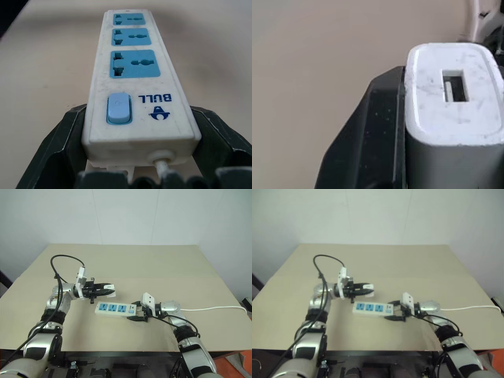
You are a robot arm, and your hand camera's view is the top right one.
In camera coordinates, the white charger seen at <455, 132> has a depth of 7.0 cm.
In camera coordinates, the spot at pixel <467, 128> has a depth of 7.1 cm.
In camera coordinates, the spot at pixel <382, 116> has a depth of 7.3 cm.
